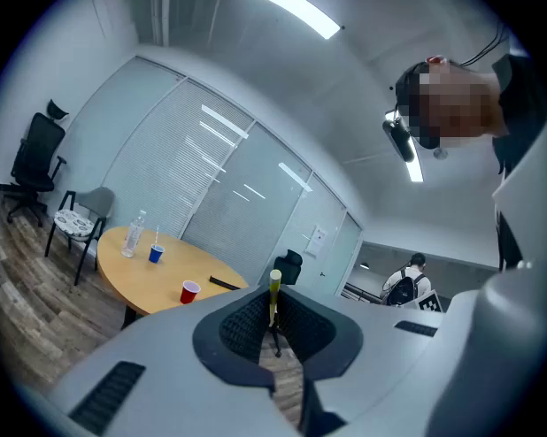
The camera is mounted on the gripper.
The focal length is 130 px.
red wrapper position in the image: not in this picture
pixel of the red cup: (189,291)
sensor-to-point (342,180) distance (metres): 2.3
